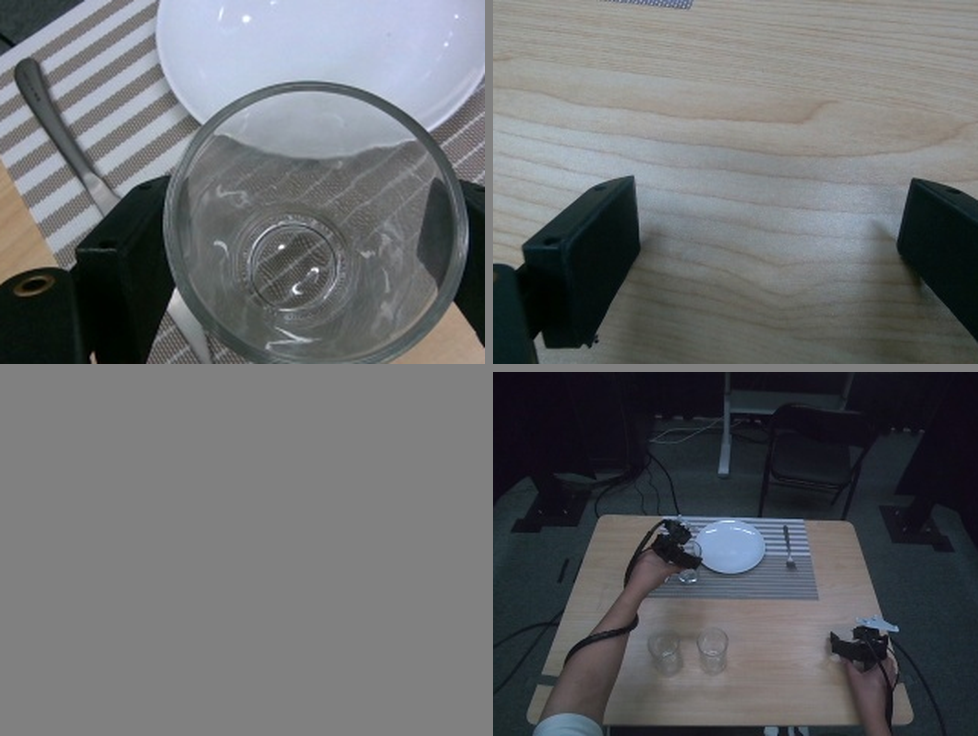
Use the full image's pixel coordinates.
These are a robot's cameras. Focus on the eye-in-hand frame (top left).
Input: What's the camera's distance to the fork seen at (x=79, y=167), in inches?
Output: approximately 9.6 inches
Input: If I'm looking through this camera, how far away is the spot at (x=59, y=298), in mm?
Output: approximately 68 millimetres
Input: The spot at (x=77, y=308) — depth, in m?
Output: approximately 0.068 metres
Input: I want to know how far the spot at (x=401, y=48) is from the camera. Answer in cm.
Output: approximately 22.7 centimetres
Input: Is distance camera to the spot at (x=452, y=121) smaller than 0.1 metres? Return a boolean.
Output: false
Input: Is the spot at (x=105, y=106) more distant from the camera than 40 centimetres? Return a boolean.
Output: false
